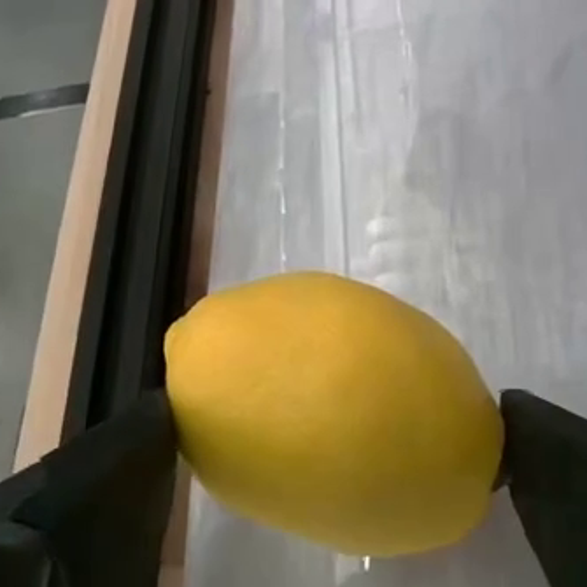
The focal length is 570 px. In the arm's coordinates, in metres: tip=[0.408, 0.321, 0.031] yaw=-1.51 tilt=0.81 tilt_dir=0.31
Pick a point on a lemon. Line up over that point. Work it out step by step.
Lemon: at (332, 412)
Going straight down, the gripper lands at: (340, 420)
Error right in the picture ≈ 0.002 m
Error up in the picture ≈ -0.003 m
Picture right, in the arm's axes = (cos(yaw), sin(yaw)) = (cos(-1.51), sin(-1.51)) = (0.061, -0.998)
Picture up, in the arm's axes = (-sin(yaw), cos(yaw)) = (0.998, 0.061)
Move = error right * picture right + error up * picture up = 0.002 * (0.061, -0.998) + (-0.003) * (0.998, 0.061) = (-0.003, -0.002) m
Target = tip + move = (0.408, 0.321) + (-0.003, -0.002) = (0.405, 0.319) m
Distance to move = sqrt((-0.003)^2 + (-0.002)^2) = 0.004 m
Lined up to begin with (within 0.02 m)? 0.004 < 0.02, so yes
